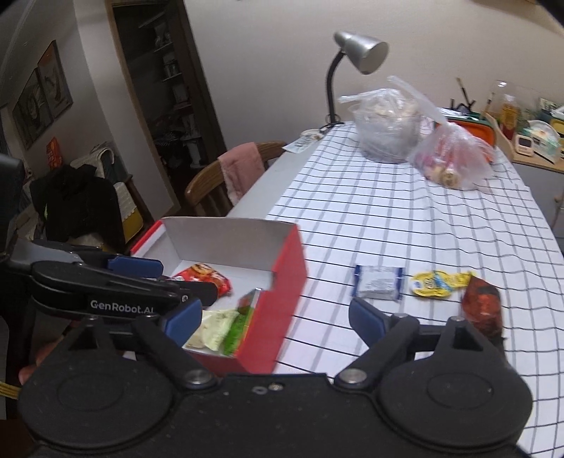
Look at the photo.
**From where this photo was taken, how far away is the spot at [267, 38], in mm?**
867

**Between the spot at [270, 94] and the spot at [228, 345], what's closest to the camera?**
spot at [228, 345]

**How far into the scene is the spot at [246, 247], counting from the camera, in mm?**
431

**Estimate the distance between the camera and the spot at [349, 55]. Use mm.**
636

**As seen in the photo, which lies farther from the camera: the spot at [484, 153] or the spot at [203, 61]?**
spot at [203, 61]

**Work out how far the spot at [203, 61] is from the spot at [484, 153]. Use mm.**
1222

